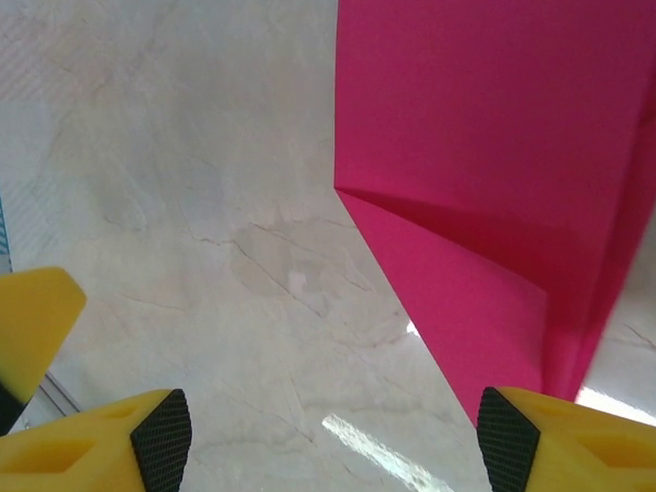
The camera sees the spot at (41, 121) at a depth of 33 cm.
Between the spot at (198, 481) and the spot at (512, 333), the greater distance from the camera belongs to the spot at (198, 481).
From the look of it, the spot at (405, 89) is 14 cm from the camera.
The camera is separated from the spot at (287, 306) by 20 cm.
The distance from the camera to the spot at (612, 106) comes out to 10 cm.
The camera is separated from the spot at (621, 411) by 12 cm.
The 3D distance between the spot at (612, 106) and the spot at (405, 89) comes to 6 cm.
